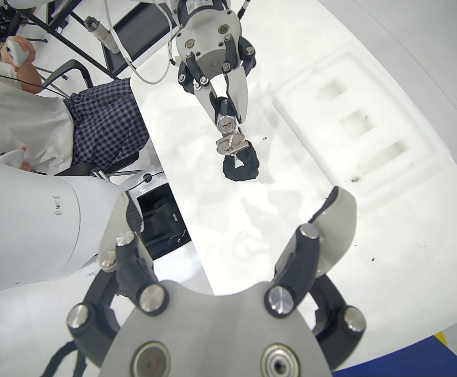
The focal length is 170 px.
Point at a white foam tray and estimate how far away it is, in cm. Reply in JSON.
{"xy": [357, 123], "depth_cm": 34.4}
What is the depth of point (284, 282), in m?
0.065
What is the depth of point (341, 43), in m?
0.383
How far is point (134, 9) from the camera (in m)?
0.923
